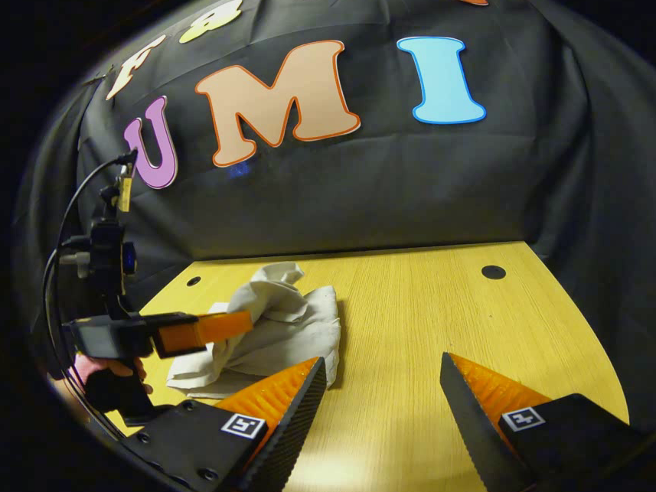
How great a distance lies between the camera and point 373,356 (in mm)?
354

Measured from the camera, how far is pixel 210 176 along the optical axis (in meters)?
0.623

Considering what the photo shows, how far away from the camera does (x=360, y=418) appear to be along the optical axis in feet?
0.825

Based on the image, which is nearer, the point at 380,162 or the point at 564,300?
the point at 564,300

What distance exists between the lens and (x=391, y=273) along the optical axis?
56.2 centimetres

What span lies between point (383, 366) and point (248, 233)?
57.5 centimetres

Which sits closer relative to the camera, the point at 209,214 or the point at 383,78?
the point at 383,78

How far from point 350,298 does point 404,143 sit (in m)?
0.411

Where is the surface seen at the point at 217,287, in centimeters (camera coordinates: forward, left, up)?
(71.4, 35.6, -14.0)

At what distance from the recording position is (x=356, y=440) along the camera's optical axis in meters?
0.219

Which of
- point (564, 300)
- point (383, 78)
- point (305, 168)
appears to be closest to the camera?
point (564, 300)

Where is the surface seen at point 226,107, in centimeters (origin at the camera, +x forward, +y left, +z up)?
(47.8, 27.2, 38.4)

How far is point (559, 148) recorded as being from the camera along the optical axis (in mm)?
343

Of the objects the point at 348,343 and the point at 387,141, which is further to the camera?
the point at 387,141

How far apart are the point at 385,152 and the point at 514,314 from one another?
0.471 meters

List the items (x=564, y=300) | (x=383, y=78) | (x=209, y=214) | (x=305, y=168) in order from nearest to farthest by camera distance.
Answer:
(x=564, y=300) → (x=383, y=78) → (x=305, y=168) → (x=209, y=214)

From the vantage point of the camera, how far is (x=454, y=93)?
38.8 centimetres

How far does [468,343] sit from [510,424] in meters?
0.330

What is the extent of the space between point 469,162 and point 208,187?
694mm

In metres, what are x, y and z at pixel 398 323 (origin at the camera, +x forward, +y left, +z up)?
(0.409, -0.124, -0.159)

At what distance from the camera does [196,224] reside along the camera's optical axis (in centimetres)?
74.4

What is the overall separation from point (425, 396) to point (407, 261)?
39.8cm

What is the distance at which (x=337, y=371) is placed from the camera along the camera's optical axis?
1.125 ft
